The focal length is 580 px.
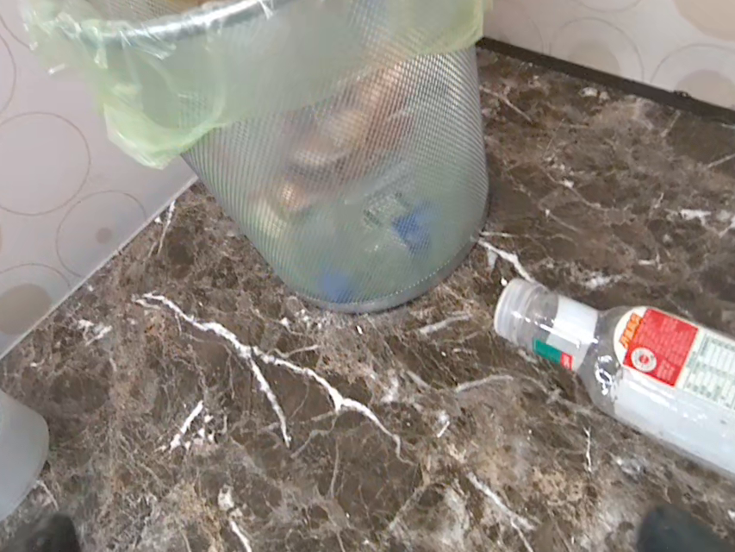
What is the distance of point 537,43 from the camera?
2.030ft

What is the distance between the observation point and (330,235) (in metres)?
0.42

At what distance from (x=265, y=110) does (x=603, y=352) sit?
0.23 metres

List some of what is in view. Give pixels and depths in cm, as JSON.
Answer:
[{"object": "bin", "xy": [339, 146], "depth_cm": 34.8}, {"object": "red-white label", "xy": [700, 384], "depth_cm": 32.6}]

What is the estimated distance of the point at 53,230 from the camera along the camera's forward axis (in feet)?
2.04

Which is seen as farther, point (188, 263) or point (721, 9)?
point (188, 263)

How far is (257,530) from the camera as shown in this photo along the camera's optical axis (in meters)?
0.42

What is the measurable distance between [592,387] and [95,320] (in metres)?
0.46

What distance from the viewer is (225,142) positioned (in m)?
0.33

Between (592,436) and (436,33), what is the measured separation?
255mm

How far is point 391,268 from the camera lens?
45.1 cm

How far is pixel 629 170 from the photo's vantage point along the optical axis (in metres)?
0.48

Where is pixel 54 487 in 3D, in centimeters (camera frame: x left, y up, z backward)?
(25.3, -15.6, -48.2)

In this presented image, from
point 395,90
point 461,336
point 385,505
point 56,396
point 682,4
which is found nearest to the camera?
point 395,90

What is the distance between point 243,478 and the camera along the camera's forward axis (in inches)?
17.29

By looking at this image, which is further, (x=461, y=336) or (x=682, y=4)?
(x=682, y=4)

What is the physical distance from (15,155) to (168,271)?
0.611ft

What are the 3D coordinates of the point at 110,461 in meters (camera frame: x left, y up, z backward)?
(0.207, -0.137, -0.479)
